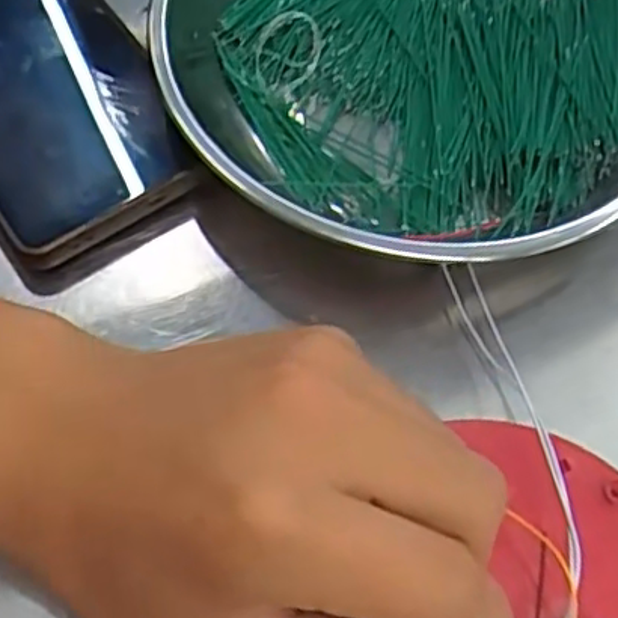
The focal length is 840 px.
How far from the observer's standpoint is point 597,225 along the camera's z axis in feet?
0.850

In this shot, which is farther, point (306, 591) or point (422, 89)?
point (422, 89)

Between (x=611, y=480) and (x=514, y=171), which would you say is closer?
(x=611, y=480)

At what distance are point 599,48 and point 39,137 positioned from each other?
0.205 m

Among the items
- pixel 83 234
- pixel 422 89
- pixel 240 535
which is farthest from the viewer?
pixel 422 89

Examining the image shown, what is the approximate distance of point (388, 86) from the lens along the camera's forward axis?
0.310 metres

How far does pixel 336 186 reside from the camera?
11.69 inches

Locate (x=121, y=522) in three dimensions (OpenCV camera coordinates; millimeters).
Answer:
(-40, 46, 183)

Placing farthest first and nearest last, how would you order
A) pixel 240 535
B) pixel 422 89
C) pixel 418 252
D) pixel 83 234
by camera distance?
1. pixel 422 89
2. pixel 83 234
3. pixel 418 252
4. pixel 240 535

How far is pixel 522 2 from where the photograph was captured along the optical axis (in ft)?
1.048

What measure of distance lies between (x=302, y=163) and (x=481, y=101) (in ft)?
0.225

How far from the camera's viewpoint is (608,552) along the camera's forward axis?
242mm

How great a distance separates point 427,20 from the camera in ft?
1.047

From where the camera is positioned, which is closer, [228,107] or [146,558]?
[146,558]

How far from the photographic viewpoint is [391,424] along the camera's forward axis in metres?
0.186

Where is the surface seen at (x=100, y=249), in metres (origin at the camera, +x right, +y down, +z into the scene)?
(-0.071, -0.020, 0.286)

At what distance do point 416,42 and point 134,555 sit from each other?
217mm

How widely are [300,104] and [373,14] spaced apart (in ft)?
0.149

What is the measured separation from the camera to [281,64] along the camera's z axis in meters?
0.315

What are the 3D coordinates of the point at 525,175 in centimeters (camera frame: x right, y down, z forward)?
(7.4, -4.6, 28.8)

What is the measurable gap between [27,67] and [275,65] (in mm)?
90

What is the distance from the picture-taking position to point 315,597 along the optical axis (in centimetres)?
17.2

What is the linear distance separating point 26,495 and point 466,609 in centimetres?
10.4
